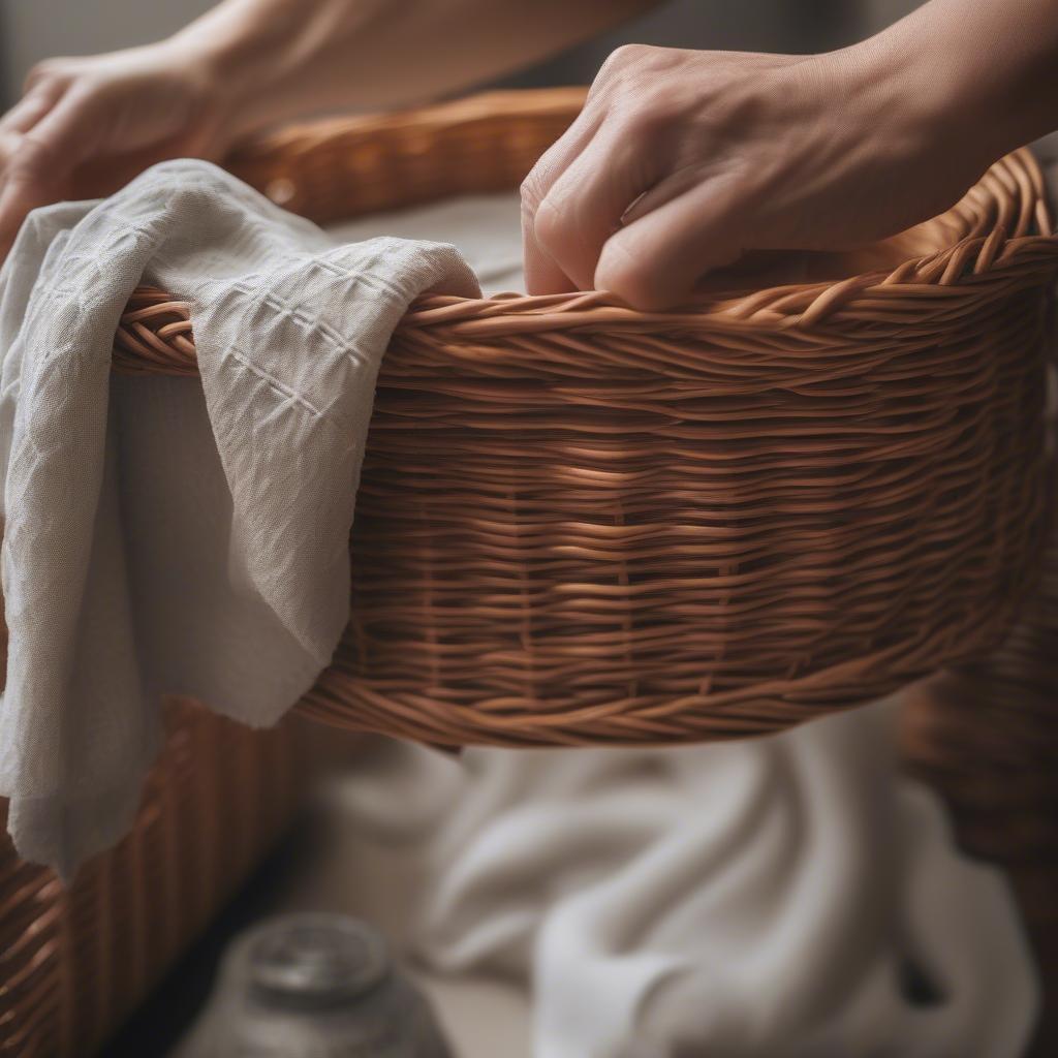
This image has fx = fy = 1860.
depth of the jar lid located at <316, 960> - 870 mm.
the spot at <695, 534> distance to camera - 620 mm.
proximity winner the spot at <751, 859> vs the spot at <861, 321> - The spot at <861, 321>.
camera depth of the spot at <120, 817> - 689 mm.
